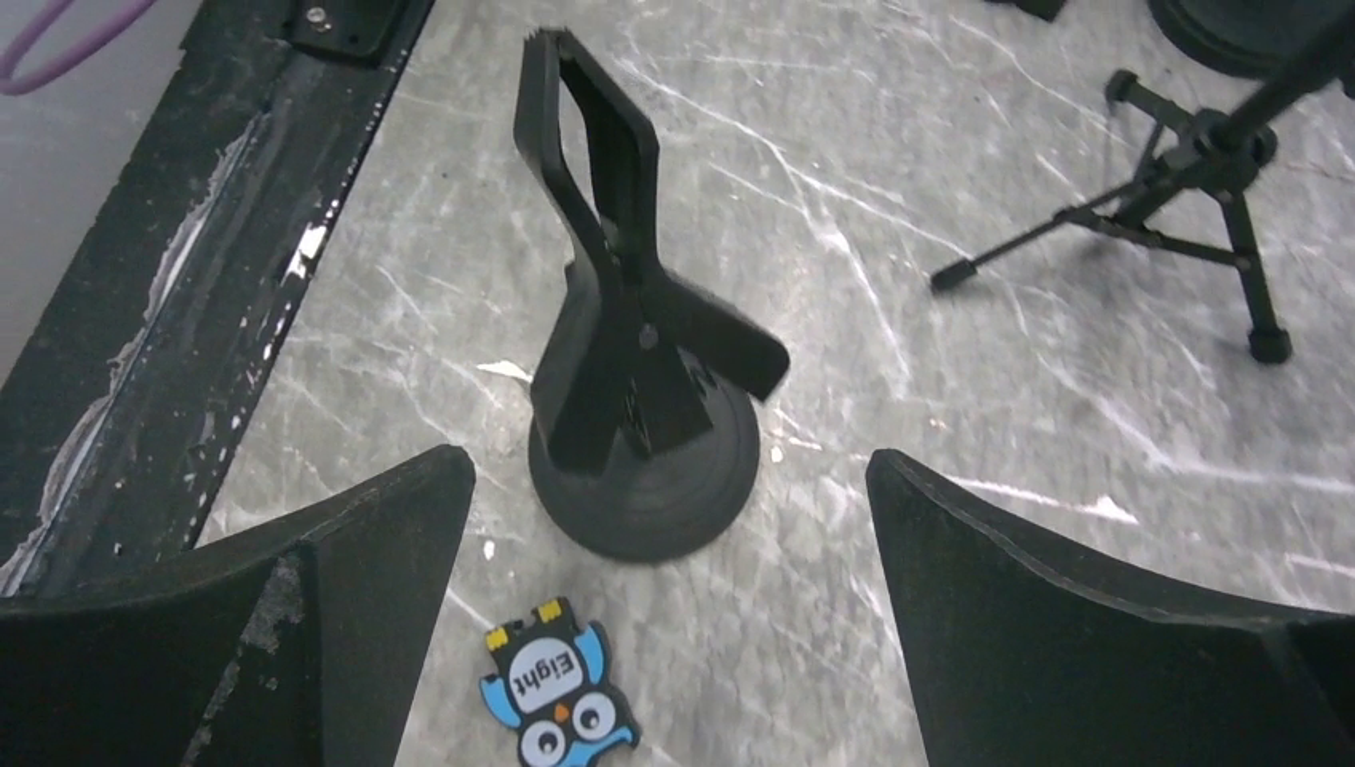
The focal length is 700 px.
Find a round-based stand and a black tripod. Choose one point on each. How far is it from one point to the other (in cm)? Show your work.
Round-based stand: at (646, 512), depth ≈ 31.4 cm
Black tripod: at (1221, 152), depth ≈ 28.8 cm
Difference in the image plane ≈ 28.9 cm
Depth difference = 31.4 - 28.8 = 2.6 cm
Straight-line distance = √(difference in the image plane² + depth difference²) = √(28.9² + 2.6²) = 29.0 cm
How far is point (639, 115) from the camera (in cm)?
10.7
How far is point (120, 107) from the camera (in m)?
0.383
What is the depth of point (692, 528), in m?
0.318
